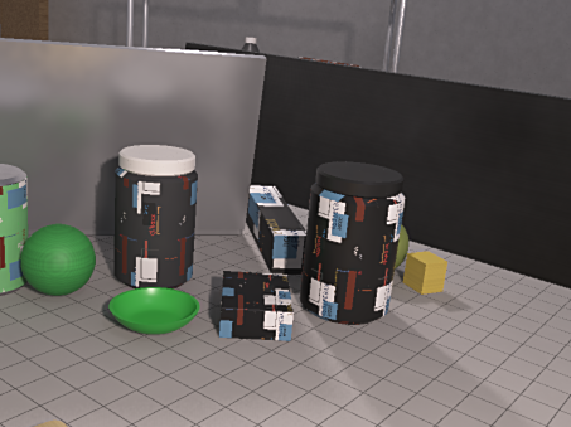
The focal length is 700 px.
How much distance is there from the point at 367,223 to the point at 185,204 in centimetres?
17.5

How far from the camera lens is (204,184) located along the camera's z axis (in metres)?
0.813

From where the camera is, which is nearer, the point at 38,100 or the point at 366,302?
the point at 366,302

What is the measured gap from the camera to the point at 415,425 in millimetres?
498

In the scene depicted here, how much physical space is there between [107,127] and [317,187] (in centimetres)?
25.8

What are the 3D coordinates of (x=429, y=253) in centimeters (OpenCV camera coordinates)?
(15.5, 4.3, 75.1)

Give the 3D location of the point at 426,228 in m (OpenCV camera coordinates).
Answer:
(0.240, 0.026, 1.187)

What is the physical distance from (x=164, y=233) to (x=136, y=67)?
0.623 ft

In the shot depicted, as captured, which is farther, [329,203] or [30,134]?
[30,134]

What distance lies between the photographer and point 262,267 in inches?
30.07

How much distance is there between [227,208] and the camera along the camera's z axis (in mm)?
836

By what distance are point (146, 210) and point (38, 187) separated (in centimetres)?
18.7

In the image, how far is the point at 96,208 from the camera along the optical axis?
795 millimetres

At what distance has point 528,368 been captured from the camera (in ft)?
1.954

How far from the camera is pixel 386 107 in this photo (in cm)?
119.2

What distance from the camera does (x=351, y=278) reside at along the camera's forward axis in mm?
626

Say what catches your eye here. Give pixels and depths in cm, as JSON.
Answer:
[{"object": "box", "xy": [275, 231], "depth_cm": 74.6}, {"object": "block", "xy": [425, 272], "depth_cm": 72.3}, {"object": "jar", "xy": [155, 216], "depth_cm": 64.9}]

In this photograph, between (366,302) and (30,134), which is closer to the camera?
(366,302)
